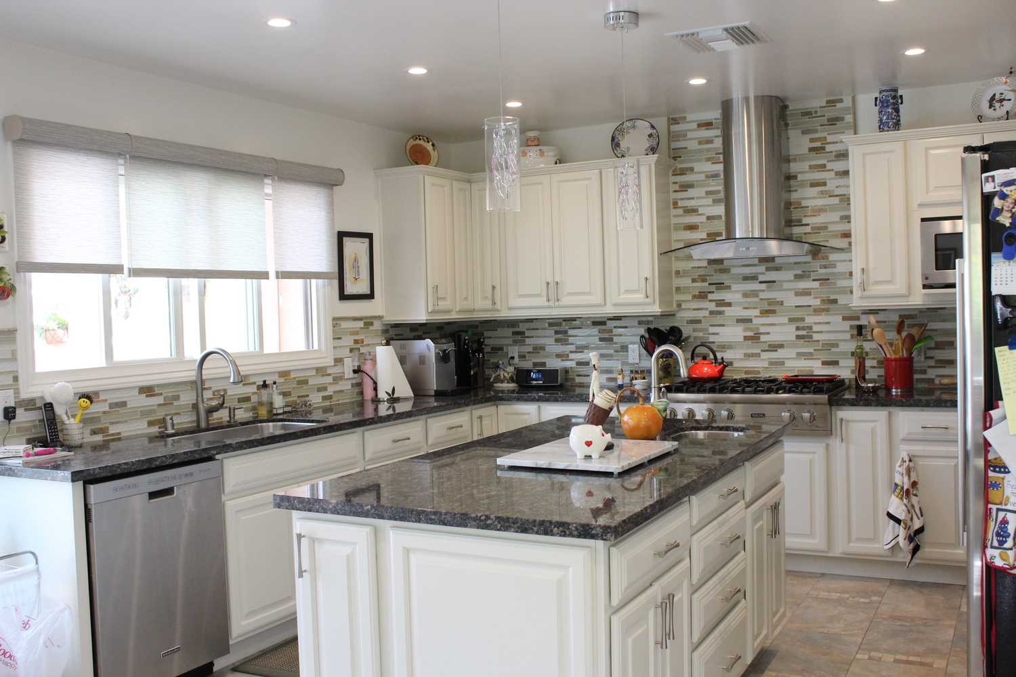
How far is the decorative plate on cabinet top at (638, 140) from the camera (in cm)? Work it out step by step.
Edges: (610, 139), (660, 139)
Physical size ≈ 30.2 cm
Size in the image = 660 - 610 = 50 px
Focal length ≈ 910 px
Depth = focal length × physical size / size in the image = 910 × 30.2 / 50 = 549.6 cm
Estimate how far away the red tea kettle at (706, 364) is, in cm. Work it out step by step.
Edges: (688, 366), (726, 366)
Physical size ≈ 21.6 cm
Size in the image = 726 - 688 = 38 px
Depth = focal length × physical size / size in the image = 910 × 21.6 / 38 = 517.3 cm
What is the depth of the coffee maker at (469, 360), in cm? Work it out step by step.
Edges: (469, 331), (470, 390)
Physical size ≈ 36.8 cm
Size in the image = √((470 - 469)² + (390 - 331)²) = 59 px
Depth = focal length × physical size / size in the image = 910 × 36.8 / 59 = 567.6 cm
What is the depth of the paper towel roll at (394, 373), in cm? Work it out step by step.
Edges: (390, 345), (396, 399)
Physical size ≈ 30.9 cm
Size in the image = √((396 - 390)² + (399 - 345)²) = 54 px
Depth = focal length × physical size / size in the image = 910 × 30.9 / 54 = 520.7 cm
